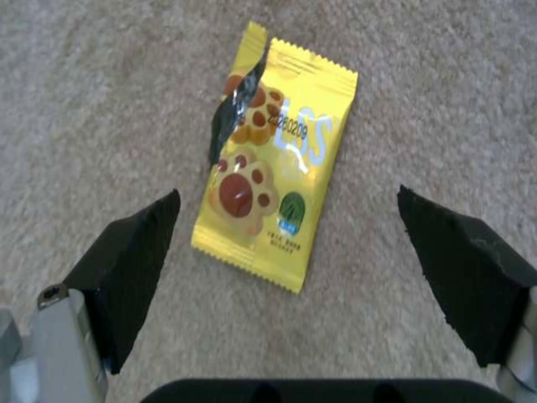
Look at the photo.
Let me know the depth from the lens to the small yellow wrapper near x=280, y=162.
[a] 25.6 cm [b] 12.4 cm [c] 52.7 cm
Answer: [b]
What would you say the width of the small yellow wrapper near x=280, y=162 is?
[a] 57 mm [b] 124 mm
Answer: [a]
